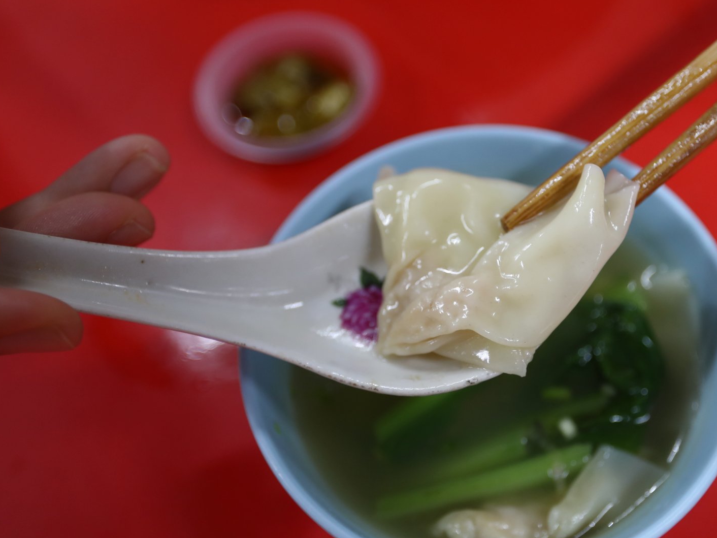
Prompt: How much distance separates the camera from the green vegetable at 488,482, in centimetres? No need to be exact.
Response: 22

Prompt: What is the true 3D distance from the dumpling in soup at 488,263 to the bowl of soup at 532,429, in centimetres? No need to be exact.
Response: 6

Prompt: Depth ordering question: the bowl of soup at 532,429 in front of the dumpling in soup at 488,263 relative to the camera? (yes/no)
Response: No.

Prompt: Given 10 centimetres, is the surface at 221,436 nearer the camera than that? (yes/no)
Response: No.

